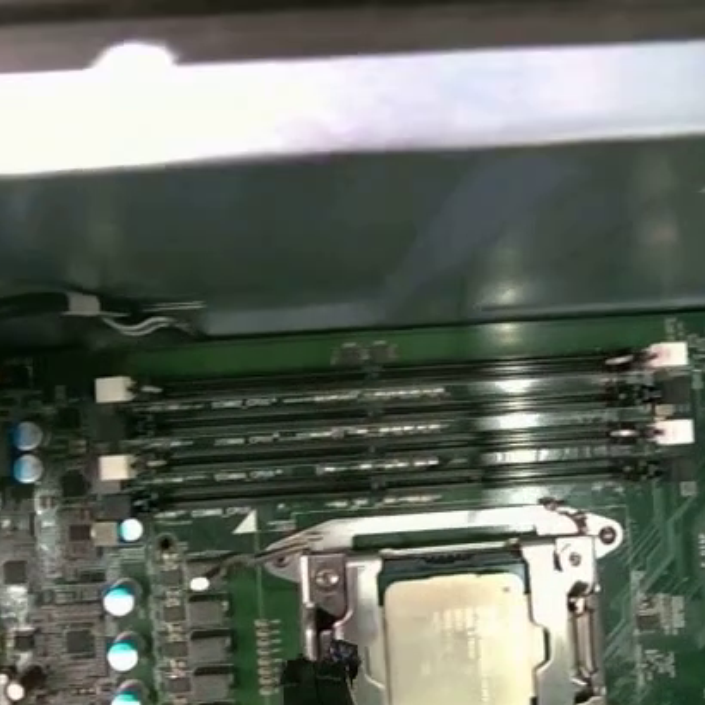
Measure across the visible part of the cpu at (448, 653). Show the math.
Actual size ≈ 4.5 cm
Edge pixels: (386, 656), (544, 649)
Size in the image = √((544 - 386)² + (656 - 649)²) = 158 px
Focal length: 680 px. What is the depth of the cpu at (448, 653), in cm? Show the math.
Distance from the camera = focal length · actual size / size in the image = 680 · 4.5 / 158 = 19.4 cm
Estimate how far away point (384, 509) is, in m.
0.20
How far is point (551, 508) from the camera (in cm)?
19.5
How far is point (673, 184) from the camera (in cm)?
9.3
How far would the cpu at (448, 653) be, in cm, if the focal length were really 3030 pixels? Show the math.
Distance from the camera = focal length · actual size / size in the image = 3030 · 4.5 / 158 = 86.3 cm
